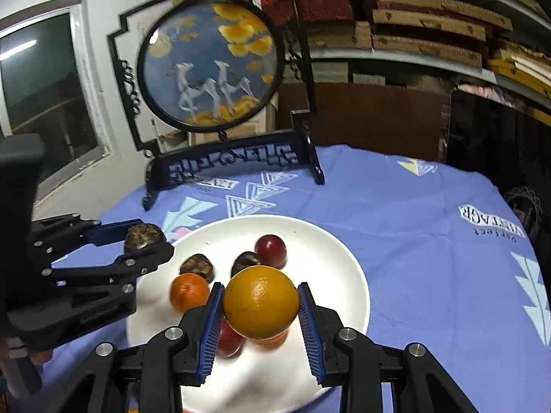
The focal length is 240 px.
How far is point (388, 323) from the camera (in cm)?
20.8
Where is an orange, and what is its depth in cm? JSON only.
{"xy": [190, 290], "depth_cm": 23.0}
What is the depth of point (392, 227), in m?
0.321
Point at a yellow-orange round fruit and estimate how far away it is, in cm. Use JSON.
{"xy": [261, 297], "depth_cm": 9.9}
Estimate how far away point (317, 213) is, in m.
0.379
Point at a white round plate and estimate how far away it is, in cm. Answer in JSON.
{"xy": [263, 383], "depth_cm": 18.0}
